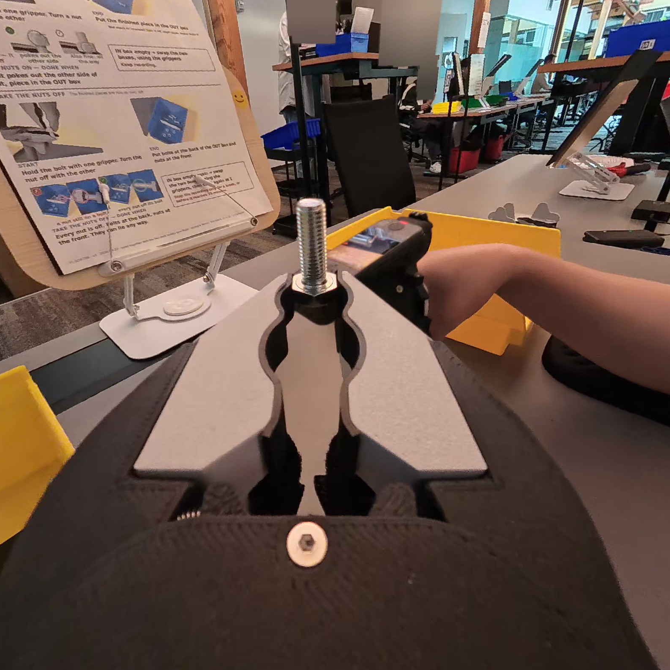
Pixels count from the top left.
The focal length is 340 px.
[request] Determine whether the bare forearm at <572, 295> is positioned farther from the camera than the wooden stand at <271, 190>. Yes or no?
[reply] no
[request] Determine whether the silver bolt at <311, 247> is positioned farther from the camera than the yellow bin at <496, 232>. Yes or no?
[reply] no
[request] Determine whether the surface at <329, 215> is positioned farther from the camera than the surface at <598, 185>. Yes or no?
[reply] yes
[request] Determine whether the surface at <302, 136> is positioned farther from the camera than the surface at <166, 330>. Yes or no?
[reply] yes
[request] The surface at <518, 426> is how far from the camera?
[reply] 7.6 centimetres
